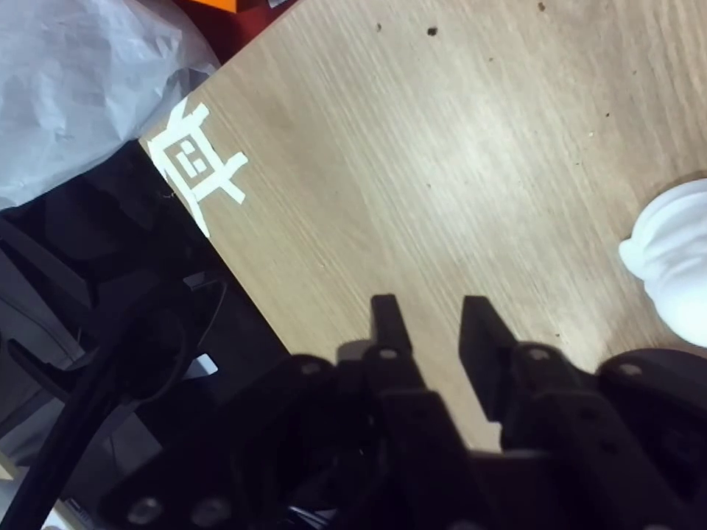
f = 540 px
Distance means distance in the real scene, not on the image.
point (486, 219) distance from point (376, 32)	14.1 cm
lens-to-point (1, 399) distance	218.1 cm
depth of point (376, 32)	34.1 cm
